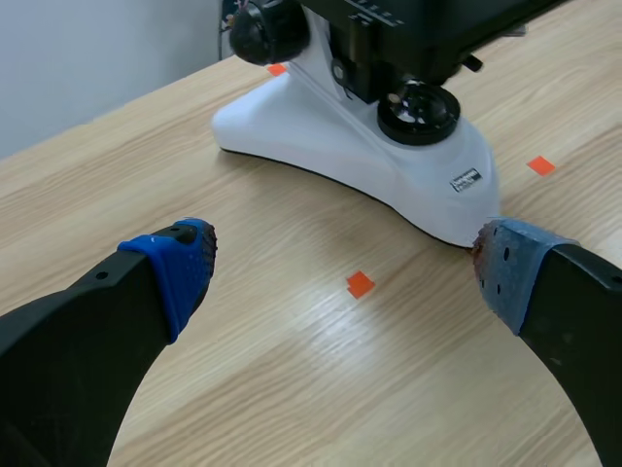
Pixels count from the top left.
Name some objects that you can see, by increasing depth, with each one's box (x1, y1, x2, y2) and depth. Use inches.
- orange tape square: [347, 270, 375, 300], 12.3 in
- white and black microscope: [213, 0, 563, 247], 12.7 in
- orange tape square: [528, 156, 556, 176], 14.2 in
- orange tape square: [267, 64, 287, 77], 19.7 in

